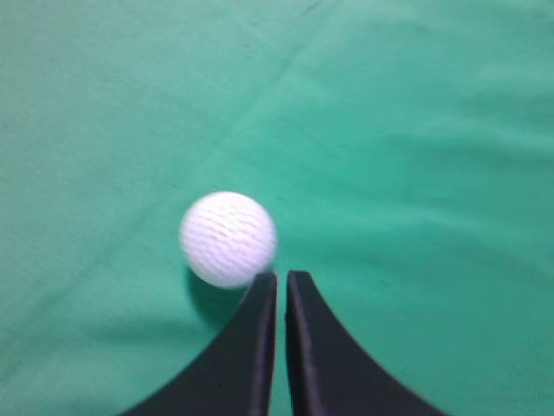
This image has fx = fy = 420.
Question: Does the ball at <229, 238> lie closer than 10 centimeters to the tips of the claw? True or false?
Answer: true

